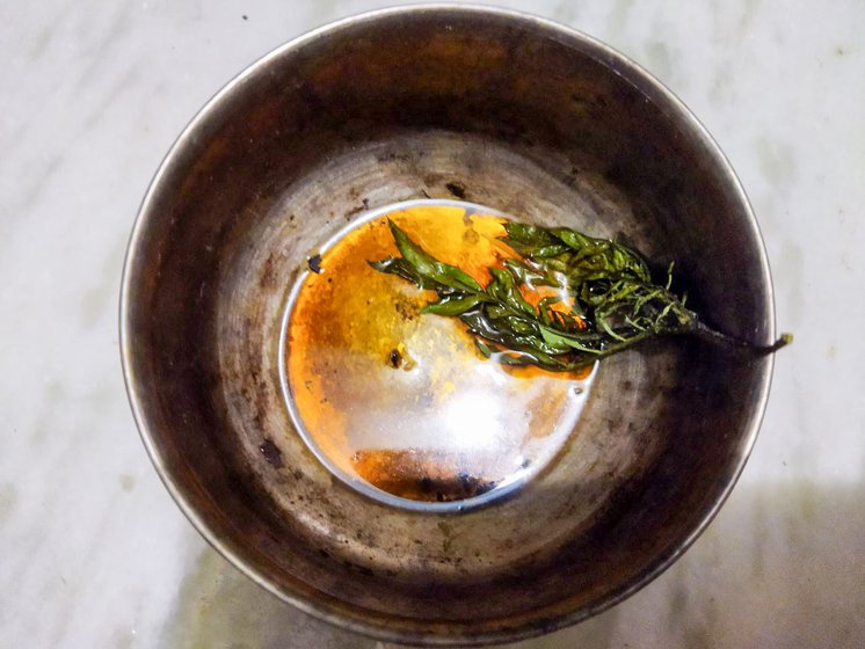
The metal bowl rim at <355, 614> to the curry leaf sprig at <575, 301>, how far? A rough figure will do. Don't use digits. ten centimetres
I'd like the distance from the camera to the metal bowl rim. A rough figure will do. Don't use digits. eighteen centimetres
Can you measure the spot at <6, 246> to the spot at <448, 393>? A rough figure will do. Don't use digits. thirteen centimetres
How far away from the viewer does the curry leaf sprig sit? A rough figure will do. Don't use digits. twenty-three centimetres
